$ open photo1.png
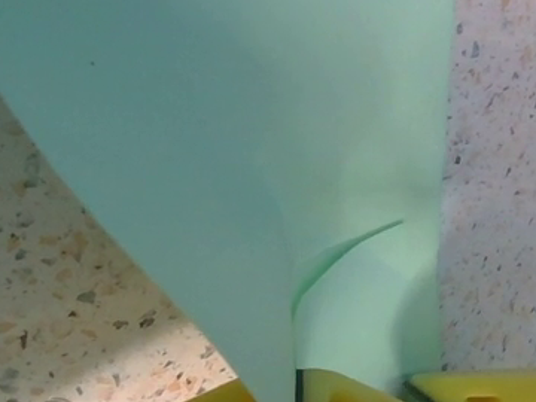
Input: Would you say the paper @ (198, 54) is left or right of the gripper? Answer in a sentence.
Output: To reach the paper @ (198, 54), the hand has to go left.
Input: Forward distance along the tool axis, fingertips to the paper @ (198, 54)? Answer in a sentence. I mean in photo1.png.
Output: The paper @ (198, 54) lies ahead of the gripper tips, along the gripper axis, by 1.0 inches.
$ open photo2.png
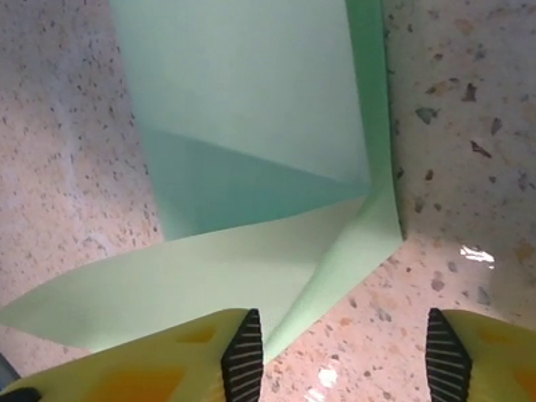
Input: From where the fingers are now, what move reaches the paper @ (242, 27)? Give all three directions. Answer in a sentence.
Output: The displacement from the fingertips to the paper @ (242, 27) in the end-effector frame is 1.0 inches to the left, 1.6 inches up and 2.2 inches forward.
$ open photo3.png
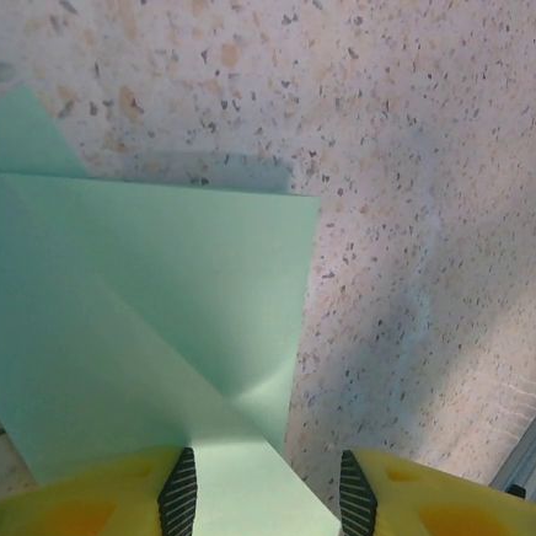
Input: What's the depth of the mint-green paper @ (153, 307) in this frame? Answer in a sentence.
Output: The mint-green paper @ (153, 307) is at a depth of 3.5 inches.
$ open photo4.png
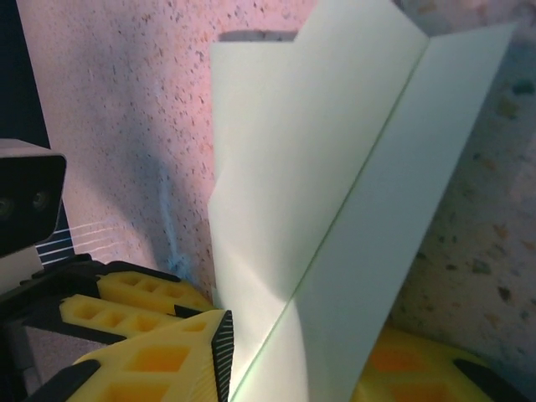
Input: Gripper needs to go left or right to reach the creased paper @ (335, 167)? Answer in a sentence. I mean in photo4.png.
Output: The lateral correction needed for the creased paper @ (335, 167) is to the right.
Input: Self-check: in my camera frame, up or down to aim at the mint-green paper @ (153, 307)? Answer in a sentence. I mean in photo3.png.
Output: In the wrist camera frame, the gripper points at the mint-green paper @ (153, 307) by going up.
